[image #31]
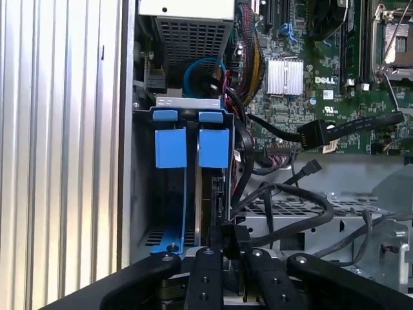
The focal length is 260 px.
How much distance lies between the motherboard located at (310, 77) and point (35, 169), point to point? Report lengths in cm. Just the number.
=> 36
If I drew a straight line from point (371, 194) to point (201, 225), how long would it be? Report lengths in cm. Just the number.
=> 26
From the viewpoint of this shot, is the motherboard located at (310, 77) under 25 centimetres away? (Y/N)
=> N
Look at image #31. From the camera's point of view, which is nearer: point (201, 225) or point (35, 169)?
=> point (201, 225)
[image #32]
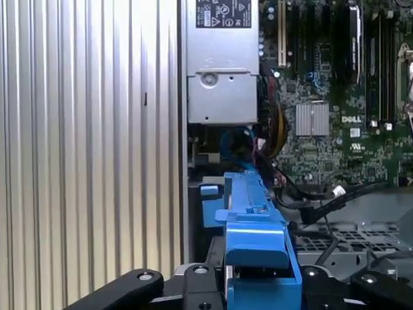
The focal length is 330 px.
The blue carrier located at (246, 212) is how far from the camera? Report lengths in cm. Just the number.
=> 14
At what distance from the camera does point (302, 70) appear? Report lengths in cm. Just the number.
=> 43
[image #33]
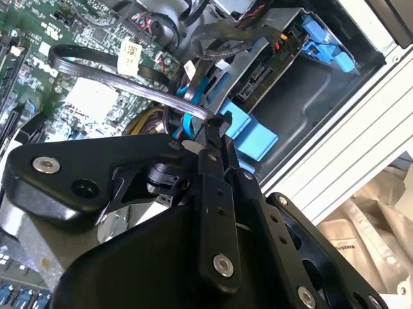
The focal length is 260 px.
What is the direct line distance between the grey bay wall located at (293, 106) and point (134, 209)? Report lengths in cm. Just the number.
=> 17
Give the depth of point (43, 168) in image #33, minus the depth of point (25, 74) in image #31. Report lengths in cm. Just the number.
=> -24
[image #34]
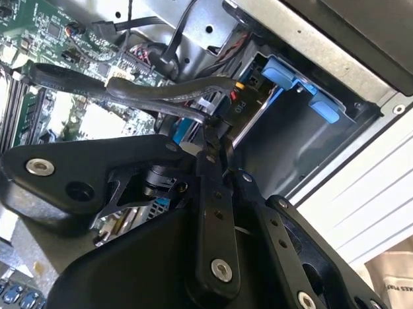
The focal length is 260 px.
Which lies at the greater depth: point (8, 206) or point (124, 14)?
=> point (124, 14)
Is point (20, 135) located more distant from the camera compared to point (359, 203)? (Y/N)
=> N
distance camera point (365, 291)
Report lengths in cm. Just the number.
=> 8
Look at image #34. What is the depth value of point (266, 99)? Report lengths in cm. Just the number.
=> 15
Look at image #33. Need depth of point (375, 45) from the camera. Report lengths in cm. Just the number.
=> 16
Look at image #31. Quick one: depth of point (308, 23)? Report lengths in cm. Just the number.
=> 31
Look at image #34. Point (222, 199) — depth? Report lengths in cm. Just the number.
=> 9
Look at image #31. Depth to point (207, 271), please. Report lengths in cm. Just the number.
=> 10
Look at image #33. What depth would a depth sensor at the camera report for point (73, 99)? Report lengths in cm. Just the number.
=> 29
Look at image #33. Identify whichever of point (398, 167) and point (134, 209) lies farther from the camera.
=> point (398, 167)
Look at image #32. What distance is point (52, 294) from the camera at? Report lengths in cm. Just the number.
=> 48
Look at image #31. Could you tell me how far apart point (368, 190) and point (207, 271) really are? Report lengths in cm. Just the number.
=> 32
